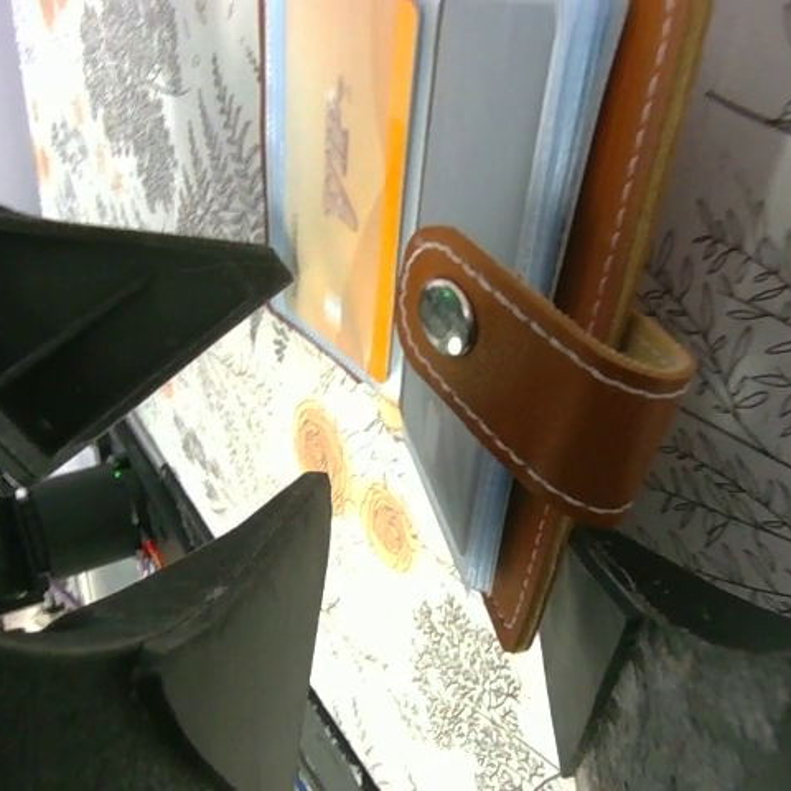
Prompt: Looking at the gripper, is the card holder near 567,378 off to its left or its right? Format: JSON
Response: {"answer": "right"}

